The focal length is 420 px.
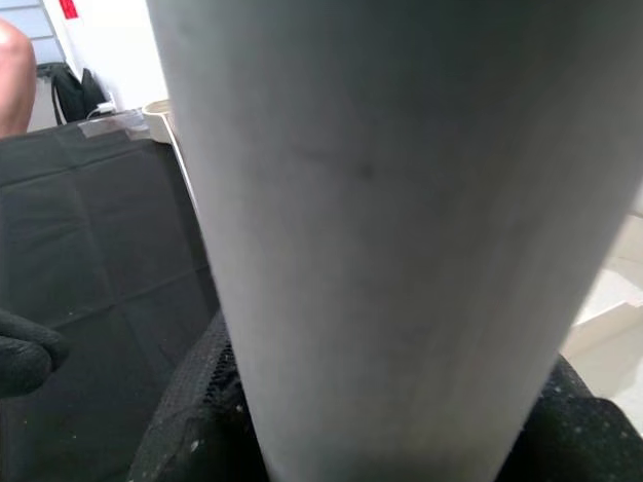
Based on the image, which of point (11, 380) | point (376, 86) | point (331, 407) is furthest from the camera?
point (11, 380)

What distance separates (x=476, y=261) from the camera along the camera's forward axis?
4.3 cm

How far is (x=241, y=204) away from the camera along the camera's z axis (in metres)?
0.045

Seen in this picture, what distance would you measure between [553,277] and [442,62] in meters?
0.028

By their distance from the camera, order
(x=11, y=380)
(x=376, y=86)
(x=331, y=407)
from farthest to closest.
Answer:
(x=11, y=380) → (x=331, y=407) → (x=376, y=86)

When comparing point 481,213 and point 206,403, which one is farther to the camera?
point 206,403

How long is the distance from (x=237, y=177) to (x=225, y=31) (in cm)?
1.4

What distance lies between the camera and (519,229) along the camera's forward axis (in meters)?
0.042

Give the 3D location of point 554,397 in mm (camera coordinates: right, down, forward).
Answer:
(36, 24, 64)

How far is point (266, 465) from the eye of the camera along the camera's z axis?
0.211 ft

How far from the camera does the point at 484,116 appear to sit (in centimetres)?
3.6

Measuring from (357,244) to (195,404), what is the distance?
37mm

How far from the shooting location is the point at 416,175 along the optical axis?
3.9cm

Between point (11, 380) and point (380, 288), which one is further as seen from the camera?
point (11, 380)

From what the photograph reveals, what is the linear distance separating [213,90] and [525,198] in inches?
1.26

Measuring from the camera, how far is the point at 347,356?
51 millimetres

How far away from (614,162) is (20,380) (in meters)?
0.156

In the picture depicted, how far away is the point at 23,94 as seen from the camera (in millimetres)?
1037

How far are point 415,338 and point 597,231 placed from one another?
0.076 ft

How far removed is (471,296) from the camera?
4.6 centimetres

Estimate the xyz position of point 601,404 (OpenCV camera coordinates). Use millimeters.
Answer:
(42, 24, 62)

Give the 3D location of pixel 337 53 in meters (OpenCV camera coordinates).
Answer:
(0.001, -0.016, 0.035)

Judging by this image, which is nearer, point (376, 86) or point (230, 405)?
point (376, 86)
